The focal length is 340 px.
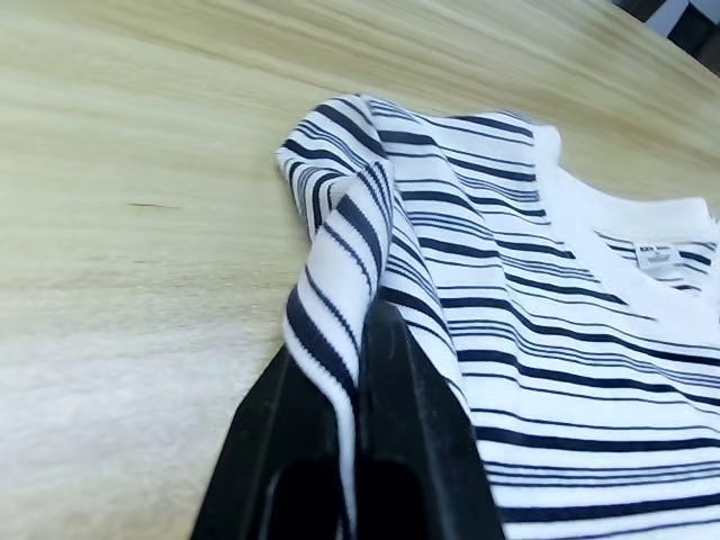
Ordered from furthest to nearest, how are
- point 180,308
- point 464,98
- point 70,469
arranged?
point 464,98
point 180,308
point 70,469

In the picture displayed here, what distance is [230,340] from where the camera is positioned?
0.276ft

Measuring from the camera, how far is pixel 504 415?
0.10m

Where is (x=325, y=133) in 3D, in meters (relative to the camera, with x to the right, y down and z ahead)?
(-0.014, -0.058, 0.125)

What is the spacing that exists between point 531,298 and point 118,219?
0.13 metres

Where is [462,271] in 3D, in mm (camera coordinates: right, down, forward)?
(34, -6, 116)

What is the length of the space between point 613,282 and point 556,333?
5.6 cm

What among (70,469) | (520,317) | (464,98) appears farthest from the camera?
(464,98)

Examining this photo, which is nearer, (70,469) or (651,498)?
(70,469)

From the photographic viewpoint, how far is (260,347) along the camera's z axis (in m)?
0.09

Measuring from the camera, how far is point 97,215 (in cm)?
9.1

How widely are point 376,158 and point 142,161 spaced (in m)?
0.07

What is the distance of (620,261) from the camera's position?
16.3 centimetres

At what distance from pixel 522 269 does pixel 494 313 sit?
0.03 m

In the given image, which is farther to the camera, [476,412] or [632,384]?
[632,384]

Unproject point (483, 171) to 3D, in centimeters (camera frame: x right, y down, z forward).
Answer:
(5.3, -5.3, 15.2)

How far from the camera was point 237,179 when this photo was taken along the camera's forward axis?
0.365 ft

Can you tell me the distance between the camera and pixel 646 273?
167mm

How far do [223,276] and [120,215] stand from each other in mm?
32

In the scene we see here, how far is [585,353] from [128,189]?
0.16 meters

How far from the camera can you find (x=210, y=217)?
0.10 meters

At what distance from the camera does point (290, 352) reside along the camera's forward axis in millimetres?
70

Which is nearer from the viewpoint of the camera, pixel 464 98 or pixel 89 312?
pixel 89 312
